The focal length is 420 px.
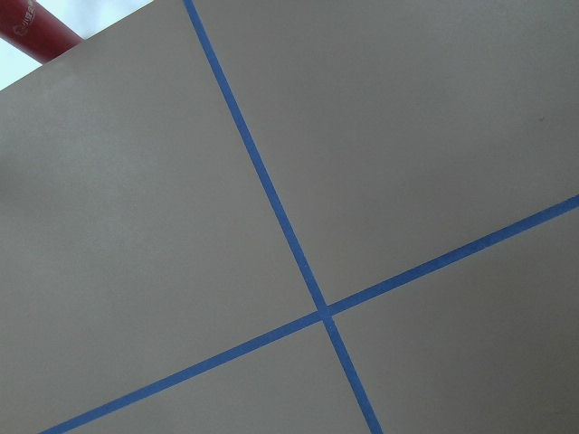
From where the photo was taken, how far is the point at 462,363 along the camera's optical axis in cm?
37.5

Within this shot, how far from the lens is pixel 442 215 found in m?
0.393

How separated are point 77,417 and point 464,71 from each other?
0.525m

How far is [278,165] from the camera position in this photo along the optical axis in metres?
0.430

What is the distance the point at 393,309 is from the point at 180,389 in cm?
22.6

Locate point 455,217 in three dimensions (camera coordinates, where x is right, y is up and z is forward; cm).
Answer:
(15.4, 0.2, 39.1)

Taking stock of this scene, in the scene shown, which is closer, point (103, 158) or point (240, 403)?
point (240, 403)

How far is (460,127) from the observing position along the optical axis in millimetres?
400

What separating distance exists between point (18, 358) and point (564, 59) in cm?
63.4

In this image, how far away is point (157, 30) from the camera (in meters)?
0.476

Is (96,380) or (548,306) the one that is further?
(96,380)

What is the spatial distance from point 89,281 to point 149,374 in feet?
0.394

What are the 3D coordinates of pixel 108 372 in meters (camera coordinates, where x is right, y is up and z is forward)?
(-0.189, -0.159, 0.438)

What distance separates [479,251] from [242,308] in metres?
0.231

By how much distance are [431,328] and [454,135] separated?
183 mm

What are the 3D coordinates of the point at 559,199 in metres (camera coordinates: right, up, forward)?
(0.242, 0.018, 0.376)

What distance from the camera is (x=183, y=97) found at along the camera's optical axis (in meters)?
0.459

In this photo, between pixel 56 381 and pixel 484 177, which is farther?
pixel 56 381

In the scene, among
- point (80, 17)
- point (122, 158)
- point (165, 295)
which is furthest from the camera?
point (80, 17)

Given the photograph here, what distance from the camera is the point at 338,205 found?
0.413 m

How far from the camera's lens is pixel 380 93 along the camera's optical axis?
41.8 centimetres

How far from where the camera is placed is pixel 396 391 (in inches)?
15.08

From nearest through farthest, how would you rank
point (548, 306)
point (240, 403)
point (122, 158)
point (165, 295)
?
1. point (548, 306)
2. point (240, 403)
3. point (165, 295)
4. point (122, 158)
